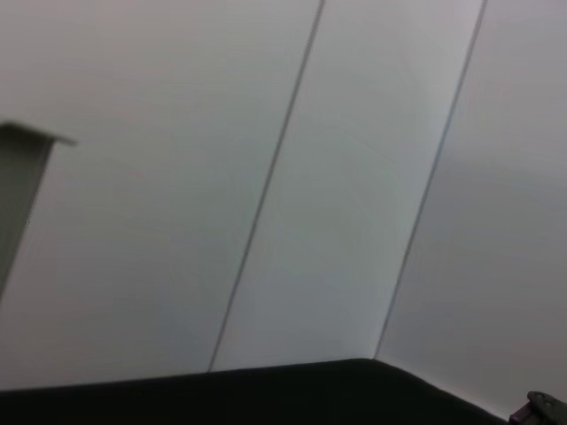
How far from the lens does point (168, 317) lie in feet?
1.724

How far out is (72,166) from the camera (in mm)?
426

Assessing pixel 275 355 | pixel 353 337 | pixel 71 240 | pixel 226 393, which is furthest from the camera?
pixel 353 337

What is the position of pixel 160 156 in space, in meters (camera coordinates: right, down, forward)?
(-0.104, -0.053, 0.482)

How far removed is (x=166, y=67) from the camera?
46.9 centimetres

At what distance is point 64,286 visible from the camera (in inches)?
17.38

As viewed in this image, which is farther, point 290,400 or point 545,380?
point 545,380

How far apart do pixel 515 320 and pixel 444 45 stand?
406 millimetres

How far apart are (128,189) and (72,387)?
0.567 ft

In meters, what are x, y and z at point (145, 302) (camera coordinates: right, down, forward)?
(-0.122, 0.081, 0.503)

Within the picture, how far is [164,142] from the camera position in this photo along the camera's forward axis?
1.583 ft

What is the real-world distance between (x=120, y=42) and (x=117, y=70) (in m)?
0.022

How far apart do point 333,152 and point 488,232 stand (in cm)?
29.7

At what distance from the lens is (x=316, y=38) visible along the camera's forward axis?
59.7 centimetres

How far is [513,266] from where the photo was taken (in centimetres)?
77.4

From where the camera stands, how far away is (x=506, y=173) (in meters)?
0.803

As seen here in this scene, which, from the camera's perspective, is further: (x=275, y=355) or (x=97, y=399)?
(x=275, y=355)

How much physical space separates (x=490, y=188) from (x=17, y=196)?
2.437ft

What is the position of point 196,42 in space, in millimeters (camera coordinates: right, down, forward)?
(-73, -154, 485)

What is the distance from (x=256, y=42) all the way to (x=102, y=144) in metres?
0.191

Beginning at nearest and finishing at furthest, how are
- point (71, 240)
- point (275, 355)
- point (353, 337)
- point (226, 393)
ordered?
point (71, 240) < point (226, 393) < point (275, 355) < point (353, 337)

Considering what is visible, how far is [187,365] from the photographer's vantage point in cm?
55.5

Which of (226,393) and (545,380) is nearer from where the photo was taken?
(226,393)
